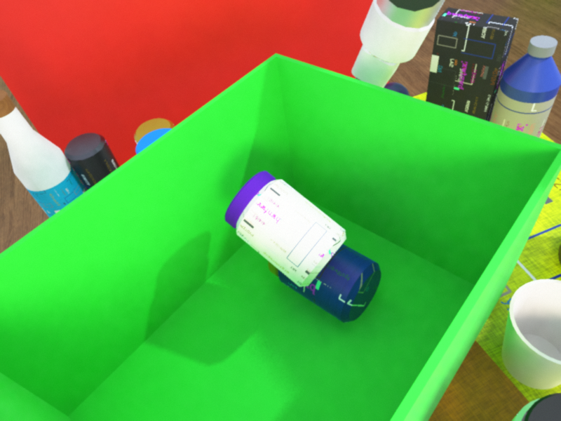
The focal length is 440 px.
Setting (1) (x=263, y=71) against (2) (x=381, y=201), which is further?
(2) (x=381, y=201)

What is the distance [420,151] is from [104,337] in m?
0.38

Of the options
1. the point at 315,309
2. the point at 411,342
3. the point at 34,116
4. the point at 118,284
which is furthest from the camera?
the point at 34,116

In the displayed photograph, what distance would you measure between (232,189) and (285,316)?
161mm

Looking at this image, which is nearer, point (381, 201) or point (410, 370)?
point (410, 370)

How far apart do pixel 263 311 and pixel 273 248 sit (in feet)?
0.46

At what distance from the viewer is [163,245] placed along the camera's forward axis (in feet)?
1.55

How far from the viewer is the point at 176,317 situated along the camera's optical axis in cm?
53.4

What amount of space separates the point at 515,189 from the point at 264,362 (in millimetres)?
304

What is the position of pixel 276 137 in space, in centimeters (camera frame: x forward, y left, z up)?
(54.8, 0.5, 9.1)

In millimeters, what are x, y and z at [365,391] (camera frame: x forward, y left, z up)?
(450, -86, -183)

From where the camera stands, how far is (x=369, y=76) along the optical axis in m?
0.54

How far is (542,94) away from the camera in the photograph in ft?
1.83

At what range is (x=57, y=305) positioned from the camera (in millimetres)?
398

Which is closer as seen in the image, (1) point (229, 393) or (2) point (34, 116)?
(1) point (229, 393)

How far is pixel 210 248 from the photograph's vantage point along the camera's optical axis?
54.0 cm

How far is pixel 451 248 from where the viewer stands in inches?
19.63

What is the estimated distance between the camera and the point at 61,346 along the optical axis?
1.386 feet

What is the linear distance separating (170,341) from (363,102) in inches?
13.44

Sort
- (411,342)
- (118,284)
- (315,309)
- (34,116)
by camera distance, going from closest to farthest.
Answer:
1. (118,284)
2. (411,342)
3. (315,309)
4. (34,116)

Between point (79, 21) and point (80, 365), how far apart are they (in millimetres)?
589

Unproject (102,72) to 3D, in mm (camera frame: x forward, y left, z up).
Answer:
(833, 335, 259)

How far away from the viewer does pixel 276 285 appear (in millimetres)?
546
